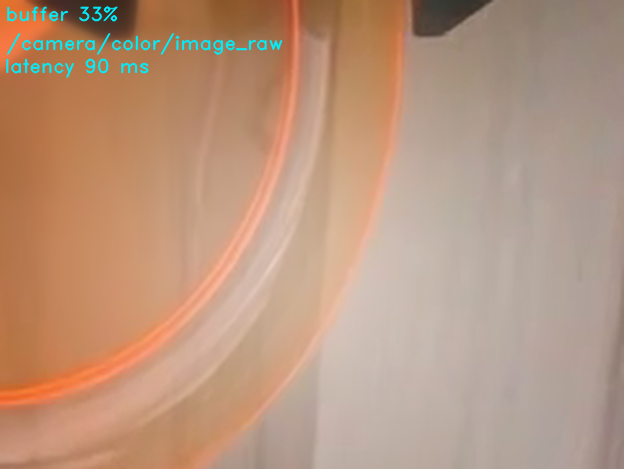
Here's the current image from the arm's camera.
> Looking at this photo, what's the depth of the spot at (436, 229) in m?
Depth: 0.115 metres.
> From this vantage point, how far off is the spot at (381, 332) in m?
The camera is 0.120 metres from the spot at (381, 332).
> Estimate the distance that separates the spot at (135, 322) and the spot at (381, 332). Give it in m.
About 0.038 metres, straight-line.
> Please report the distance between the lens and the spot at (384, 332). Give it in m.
Somewhere near 0.120 metres.
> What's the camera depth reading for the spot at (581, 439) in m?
Roughly 0.117 metres from the viewpoint.
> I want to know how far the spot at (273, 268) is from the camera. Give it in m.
About 0.122 metres.
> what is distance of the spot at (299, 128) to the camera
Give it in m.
Around 0.116 metres.
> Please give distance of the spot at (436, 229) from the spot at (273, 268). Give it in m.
They're about 0.024 metres apart.
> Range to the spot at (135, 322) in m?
0.130 metres from the camera.
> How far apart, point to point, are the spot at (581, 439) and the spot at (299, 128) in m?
Estimated: 0.058 metres.
